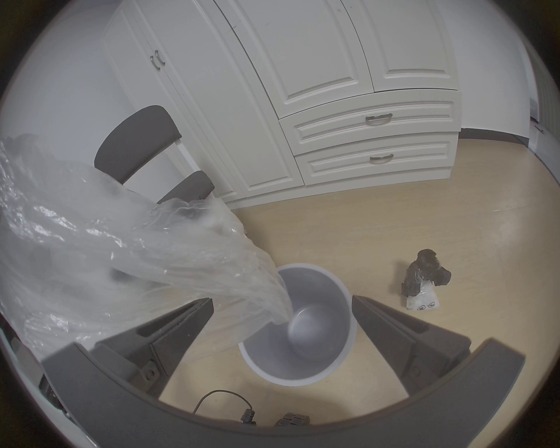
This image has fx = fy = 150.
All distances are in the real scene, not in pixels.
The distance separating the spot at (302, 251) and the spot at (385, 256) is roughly 32.2 cm.
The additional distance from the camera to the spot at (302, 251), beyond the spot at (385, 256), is 16.7 cm.
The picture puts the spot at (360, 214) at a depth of 62.8 cm.
